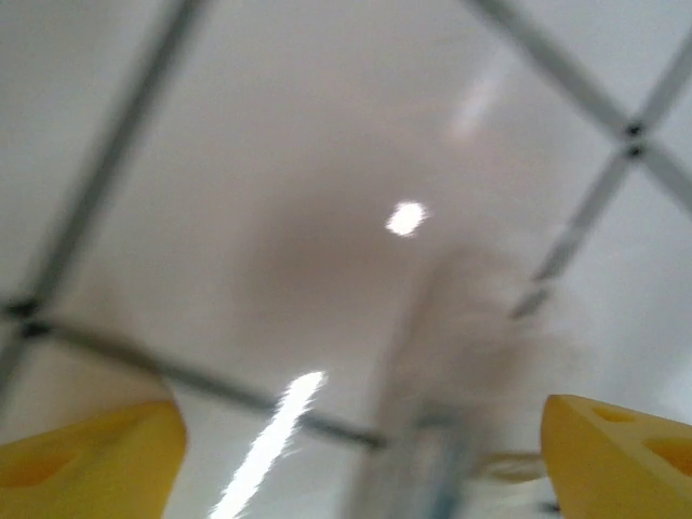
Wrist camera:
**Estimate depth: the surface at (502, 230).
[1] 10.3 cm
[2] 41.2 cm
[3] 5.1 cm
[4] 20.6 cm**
1

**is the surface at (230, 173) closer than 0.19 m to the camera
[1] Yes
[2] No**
1

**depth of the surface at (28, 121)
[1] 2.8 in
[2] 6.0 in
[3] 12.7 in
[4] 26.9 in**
1

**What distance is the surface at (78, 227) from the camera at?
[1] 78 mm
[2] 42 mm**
1

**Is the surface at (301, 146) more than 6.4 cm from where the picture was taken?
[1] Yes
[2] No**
1

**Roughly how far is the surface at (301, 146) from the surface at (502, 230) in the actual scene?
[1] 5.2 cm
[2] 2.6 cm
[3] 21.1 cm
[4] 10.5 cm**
1

